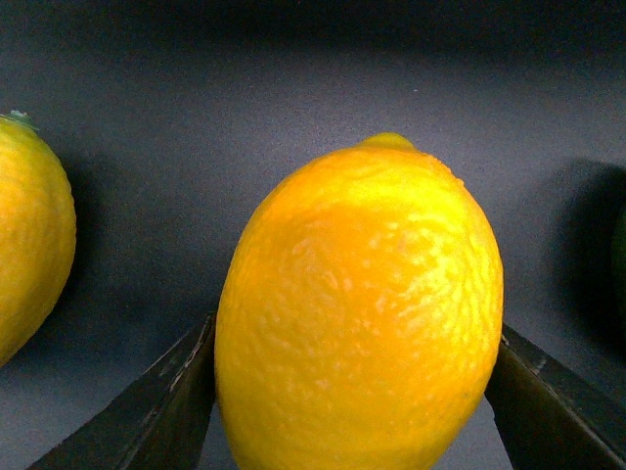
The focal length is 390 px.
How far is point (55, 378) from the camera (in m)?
0.130
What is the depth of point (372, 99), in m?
0.135
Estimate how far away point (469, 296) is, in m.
0.069
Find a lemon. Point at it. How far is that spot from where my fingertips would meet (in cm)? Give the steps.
Where the fingertips would meet: at (343, 327), depth ≈ 10.0 cm
Lemon: at (360, 304), depth ≈ 6.4 cm
Ahead = object depth - fingertip depth = 6.4 - 10.0 = -3.6 cm
Right of the fingertips ≈ 0.0 cm
Down from the fingertips ≈ -1.2 cm
Distance = √(ahead² + right² + down²) = √((-3.6)² + 0.0² + (-1.2)²) = 3.8 cm
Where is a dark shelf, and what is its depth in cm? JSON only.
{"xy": [292, 89], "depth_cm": 13.4}
